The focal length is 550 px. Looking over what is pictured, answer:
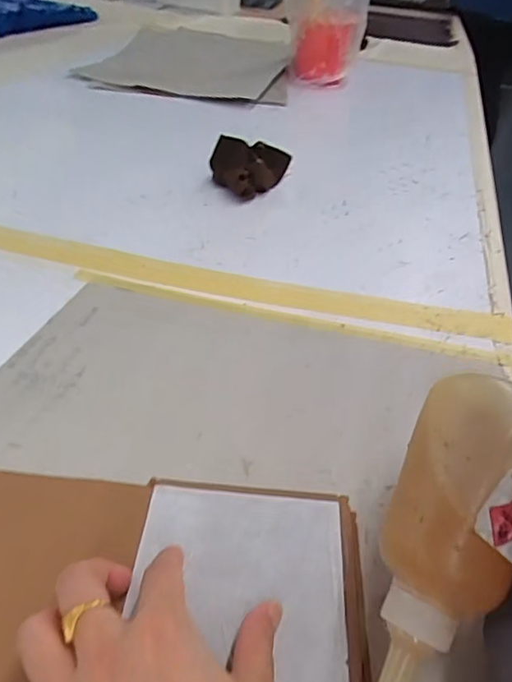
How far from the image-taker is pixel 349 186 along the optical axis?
1.108 meters

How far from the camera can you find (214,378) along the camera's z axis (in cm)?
41.0

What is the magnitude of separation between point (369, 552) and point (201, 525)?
95mm

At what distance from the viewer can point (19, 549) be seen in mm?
295

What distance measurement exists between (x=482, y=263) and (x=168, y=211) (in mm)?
348

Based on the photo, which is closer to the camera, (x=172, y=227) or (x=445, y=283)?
(x=445, y=283)

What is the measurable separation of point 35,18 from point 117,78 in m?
0.443

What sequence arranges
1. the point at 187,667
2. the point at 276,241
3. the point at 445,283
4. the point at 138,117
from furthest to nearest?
the point at 138,117 → the point at 276,241 → the point at 445,283 → the point at 187,667

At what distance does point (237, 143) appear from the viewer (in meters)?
0.669

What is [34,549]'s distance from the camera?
29.5 centimetres

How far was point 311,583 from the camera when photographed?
0.285 m

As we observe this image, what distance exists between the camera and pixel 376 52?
4.359 feet

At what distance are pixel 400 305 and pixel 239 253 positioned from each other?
171mm

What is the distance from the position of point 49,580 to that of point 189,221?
41.5 cm

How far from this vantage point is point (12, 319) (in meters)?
0.505

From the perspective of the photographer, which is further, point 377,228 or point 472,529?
point 377,228

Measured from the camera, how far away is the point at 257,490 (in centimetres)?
33.4

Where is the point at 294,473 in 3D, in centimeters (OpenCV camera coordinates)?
(2.4, 8.4, 34.5)

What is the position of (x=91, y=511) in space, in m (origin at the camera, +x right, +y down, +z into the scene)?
(-0.094, 0.098, 0.314)

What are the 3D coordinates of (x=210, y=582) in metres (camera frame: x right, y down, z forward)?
(-0.023, 0.125, 0.283)

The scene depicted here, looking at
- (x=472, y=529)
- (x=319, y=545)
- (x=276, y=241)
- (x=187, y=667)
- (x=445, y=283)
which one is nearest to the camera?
(x=187, y=667)

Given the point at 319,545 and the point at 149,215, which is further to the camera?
the point at 149,215
